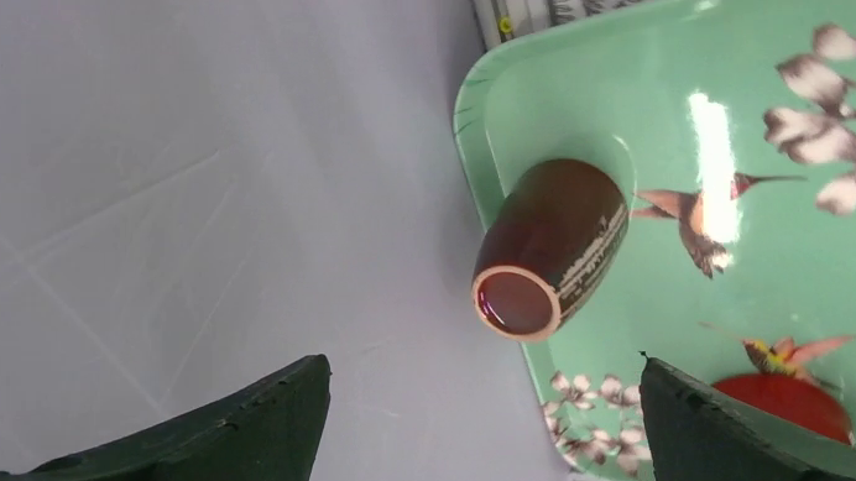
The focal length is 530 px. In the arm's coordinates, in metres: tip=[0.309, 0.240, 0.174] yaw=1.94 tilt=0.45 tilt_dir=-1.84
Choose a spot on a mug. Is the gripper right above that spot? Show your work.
Mug: pixel (553, 239)
Spot straight below the gripper: (593, 172)
Error right in the image ≈ -0.005 m
Error up in the image ≈ -0.013 m
Image right, in the arm's axes = (cos(yaw), sin(yaw)) = (cos(1.94), sin(1.94)) = (-0.361, 0.933)
Image up, in the arm's axes = (-sin(yaw), cos(yaw)) = (-0.933, -0.361)
Move = error right × image right + error up × image up = -0.005 × (-0.361, 0.933) + (-0.013) × (-0.933, -0.361) = (0.014, 0.000) m
Goal = tip + move = (0.309, 0.240) + (0.014, 0.000) = (0.323, 0.240) m
Length of the move = √(0.014² + 0.000²) = 0.014 m
Lined up (within 0.02 m)? 0.014 < 0.02, so yes
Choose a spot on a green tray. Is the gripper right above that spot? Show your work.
Green tray: pixel (680, 90)
Spot straight below the gripper: (593, 172)
Error right in the image ≈ 0.034 m
Error up in the image ≈ 0.040 m
Image right, in the arm's axes = (cos(yaw), sin(yaw)) = (cos(1.94), sin(1.94)) = (-0.361, 0.933)
Image up, in the arm's axes = (-sin(yaw), cos(yaw)) = (-0.933, -0.361)
Move = error right × image right + error up × image up = 0.034 × (-0.361, 0.933) + 0.040 × (-0.933, -0.361) = (-0.050, 0.017) m
Goal = tip + move = (0.309, 0.240) + (-0.050, 0.017) = (0.259, 0.257) m
Length of the move = √((-0.050)² + 0.017²) = 0.053 m
Lined up (within 0.02 m)? 0.053 ≥ 0.02, so no
